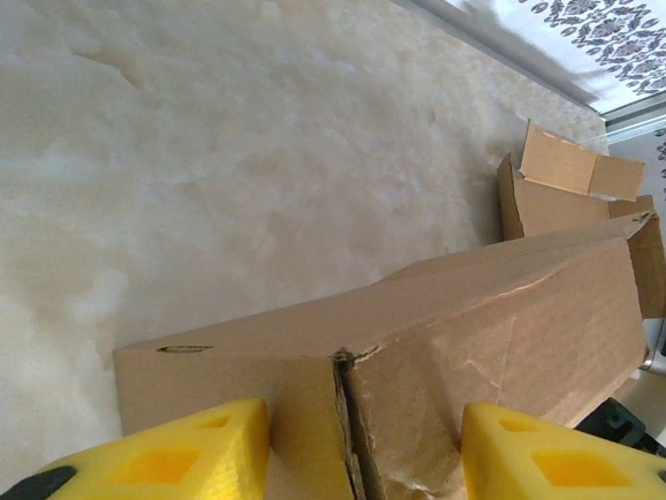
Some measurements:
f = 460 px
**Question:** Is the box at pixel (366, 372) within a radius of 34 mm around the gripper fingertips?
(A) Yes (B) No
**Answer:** (A) Yes

